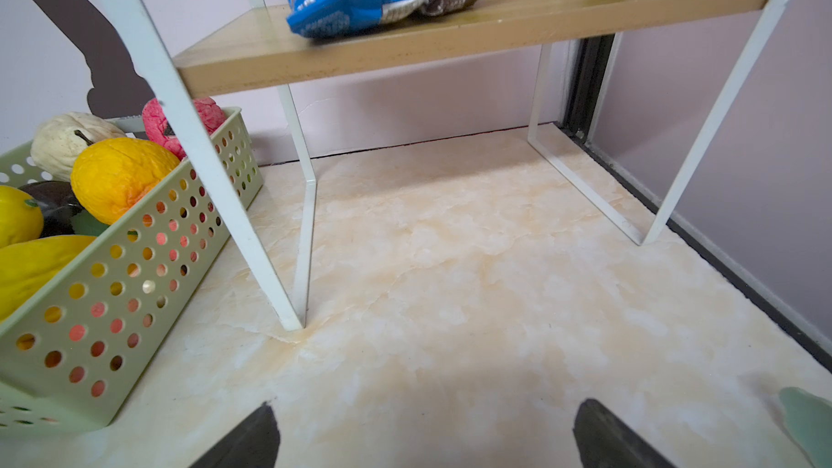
- If the left half of the photo were blacked out, could you still see the part of the pale green lattice basket at (74, 360)?
- No.
- From the viewpoint of someone looking out from the camera, is the pale green lattice basket at (74, 360) on their right or left?
- Left.
